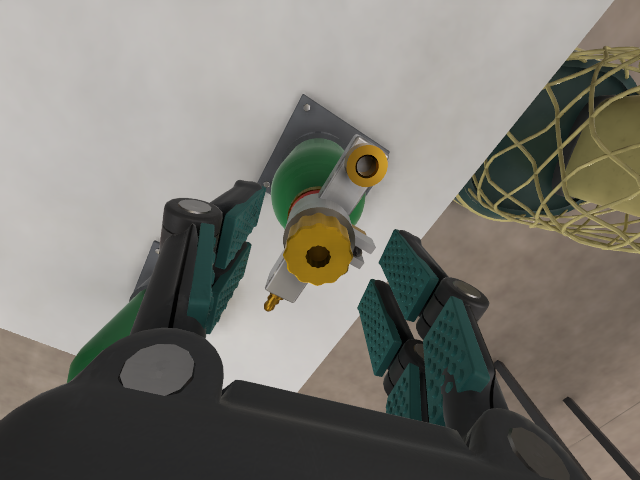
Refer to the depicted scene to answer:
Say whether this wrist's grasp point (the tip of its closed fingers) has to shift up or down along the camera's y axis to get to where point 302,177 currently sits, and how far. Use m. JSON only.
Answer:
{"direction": "up", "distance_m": 0.059}

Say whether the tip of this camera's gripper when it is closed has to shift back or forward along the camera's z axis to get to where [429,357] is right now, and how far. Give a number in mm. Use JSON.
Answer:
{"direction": "back", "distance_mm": 46}

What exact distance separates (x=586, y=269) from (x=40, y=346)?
280.4 centimetres

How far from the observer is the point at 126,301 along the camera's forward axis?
0.488 m

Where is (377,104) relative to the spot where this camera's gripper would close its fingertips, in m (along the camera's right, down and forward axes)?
(0.078, -0.191, 0.237)

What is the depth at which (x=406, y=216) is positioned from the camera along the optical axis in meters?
0.428

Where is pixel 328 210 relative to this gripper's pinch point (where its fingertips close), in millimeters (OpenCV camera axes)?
(7, -28, 18)

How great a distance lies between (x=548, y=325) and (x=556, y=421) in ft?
2.702

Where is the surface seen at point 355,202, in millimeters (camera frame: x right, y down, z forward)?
(21, -22, 162)

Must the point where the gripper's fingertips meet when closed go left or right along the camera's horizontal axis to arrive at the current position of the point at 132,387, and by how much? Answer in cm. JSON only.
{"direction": "left", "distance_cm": 1.9}

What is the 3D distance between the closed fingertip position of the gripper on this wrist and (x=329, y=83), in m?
0.312

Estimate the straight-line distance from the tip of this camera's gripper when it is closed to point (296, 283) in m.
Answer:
0.049

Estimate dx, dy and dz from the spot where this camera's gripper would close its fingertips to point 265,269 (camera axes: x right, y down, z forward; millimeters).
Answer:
(-89, 37, 335)

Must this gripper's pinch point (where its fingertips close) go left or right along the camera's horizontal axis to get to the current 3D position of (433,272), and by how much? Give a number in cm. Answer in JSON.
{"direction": "right", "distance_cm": 4.3}

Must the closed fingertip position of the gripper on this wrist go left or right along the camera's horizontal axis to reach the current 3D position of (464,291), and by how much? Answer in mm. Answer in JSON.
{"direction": "right", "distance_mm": 49}

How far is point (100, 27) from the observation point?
331mm

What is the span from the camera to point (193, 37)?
33.6 cm

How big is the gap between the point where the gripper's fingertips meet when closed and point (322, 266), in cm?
1.2

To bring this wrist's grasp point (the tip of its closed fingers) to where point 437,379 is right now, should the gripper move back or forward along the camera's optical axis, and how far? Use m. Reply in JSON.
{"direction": "back", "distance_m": 0.057}

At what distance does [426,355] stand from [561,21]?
462 mm
